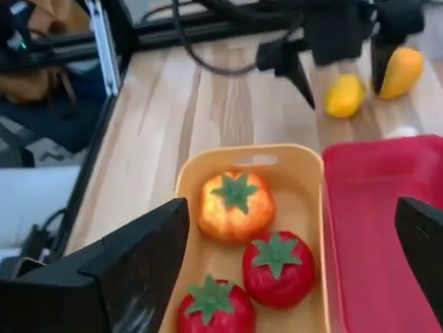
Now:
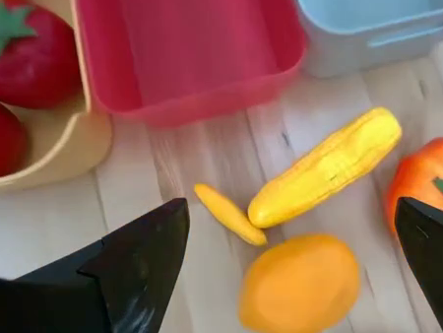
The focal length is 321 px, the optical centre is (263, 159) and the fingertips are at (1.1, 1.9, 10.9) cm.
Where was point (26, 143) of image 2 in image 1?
[253, 330]
